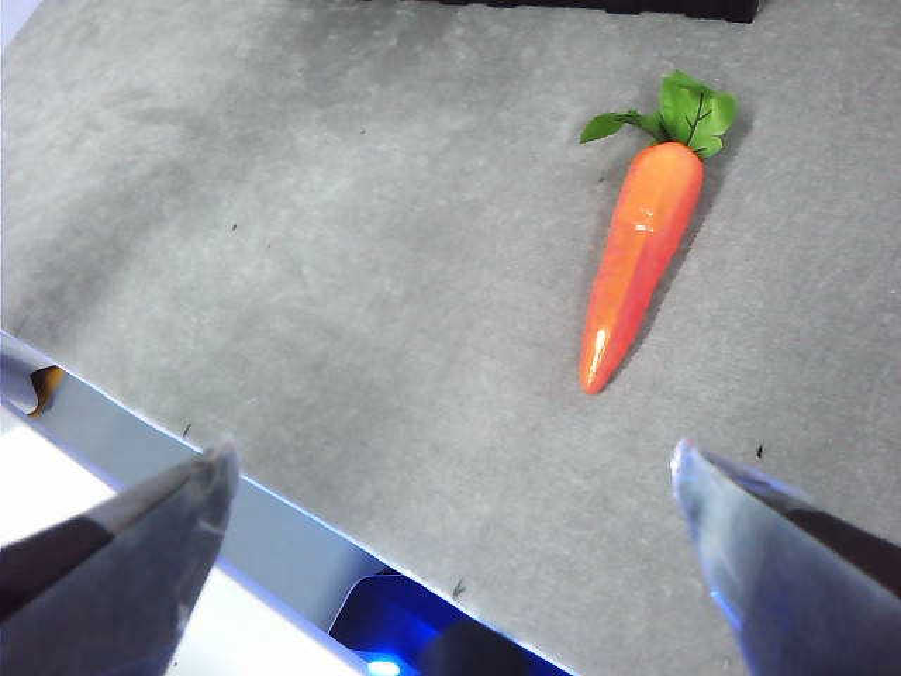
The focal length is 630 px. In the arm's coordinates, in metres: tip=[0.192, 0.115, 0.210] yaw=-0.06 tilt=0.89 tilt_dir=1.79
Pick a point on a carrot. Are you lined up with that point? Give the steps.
Carrot: at (641, 259)
Where the gripper would land if lowered vertically: (591, 575)
Offset right in the image ~ 0.043 m
Offset up in the image ~ 0.148 m
Image right, in the arm's axes = (cos(yaw), sin(yaw)) = (cos(-0.06), sin(-0.06)) = (0.998, -0.060)
Image up, in the arm's axes = (-sin(yaw), cos(yaw)) = (0.060, 0.998)
Move = offset right * image right + offset up * image up = 0.043 * (0.998, -0.060) + 0.148 * (0.060, 0.998) = (0.052, 0.145) m
Goal = tip + move = (0.192, 0.115) + (0.052, 0.145) = (0.244, 0.260) m
Length of the move = sqrt(0.052**2 + 0.145**2) = 0.154 m
Lined up (within 0.02 m)? 0.154 >= 0.02, so no
